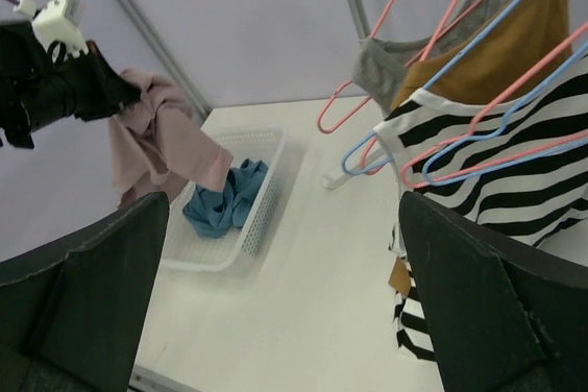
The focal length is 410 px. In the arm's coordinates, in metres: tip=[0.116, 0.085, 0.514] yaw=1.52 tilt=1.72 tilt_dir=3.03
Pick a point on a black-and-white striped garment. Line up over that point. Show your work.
Black-and-white striped garment: pixel (532, 199)
Going straight down, the gripper lands: below the image
Offset right in the image ≈ 0.160 m
Offset up in the image ≈ 0.197 m
Image right, in the arm's axes = (cos(yaw), sin(yaw)) = (cos(1.52), sin(1.52)) = (0.051, 0.999)
Image up, in the arm's axes = (-sin(yaw), cos(yaw)) = (-0.999, 0.051)
Move = offset right · image right + offset up · image up = 0.160 · (0.051, 0.999) + 0.197 · (-0.999, 0.051) = (-0.189, 0.170) m
Target = tip + move = (0.116, 0.085) + (-0.189, 0.170) = (-0.073, 0.255) m
Length of the move = √((-0.189)² + 0.170²) = 0.254 m
Lined up before the move (within 0.02 m)? 0.254 ≥ 0.02, so no
